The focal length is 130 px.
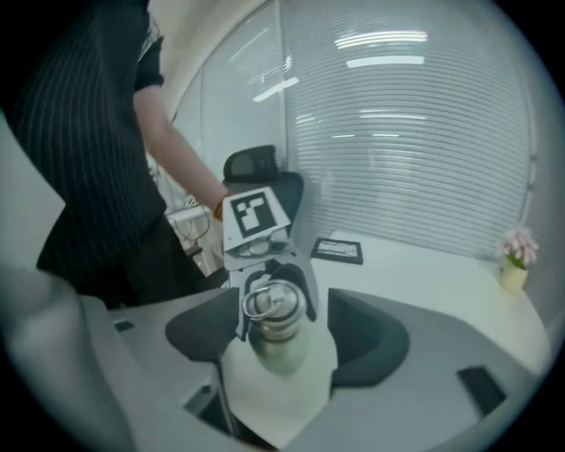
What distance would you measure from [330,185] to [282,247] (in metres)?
0.442

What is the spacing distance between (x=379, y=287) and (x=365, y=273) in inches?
2.07

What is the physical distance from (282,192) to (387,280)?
1.530 feet

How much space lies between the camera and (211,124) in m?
0.893

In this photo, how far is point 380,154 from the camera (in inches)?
14.89

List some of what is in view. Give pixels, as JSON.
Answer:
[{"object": "steel lid", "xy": [267, 304]}]

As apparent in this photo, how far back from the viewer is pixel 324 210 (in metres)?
0.583

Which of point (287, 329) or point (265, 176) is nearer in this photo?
point (287, 329)

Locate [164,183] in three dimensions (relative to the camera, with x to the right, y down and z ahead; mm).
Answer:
(-835, -288, 732)

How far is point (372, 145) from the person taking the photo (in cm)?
38.2

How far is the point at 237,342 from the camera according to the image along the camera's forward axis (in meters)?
0.178

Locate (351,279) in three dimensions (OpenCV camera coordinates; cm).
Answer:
(16.7, 13.6, 29.3)

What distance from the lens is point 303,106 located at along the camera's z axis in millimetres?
473

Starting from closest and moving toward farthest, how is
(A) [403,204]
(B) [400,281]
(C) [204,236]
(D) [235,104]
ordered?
(B) [400,281]
(A) [403,204]
(D) [235,104]
(C) [204,236]

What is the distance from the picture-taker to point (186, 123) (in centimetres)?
107.5

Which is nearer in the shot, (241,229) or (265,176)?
(241,229)

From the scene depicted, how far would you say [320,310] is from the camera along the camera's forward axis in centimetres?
23.2

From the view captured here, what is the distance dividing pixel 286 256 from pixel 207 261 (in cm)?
110.0
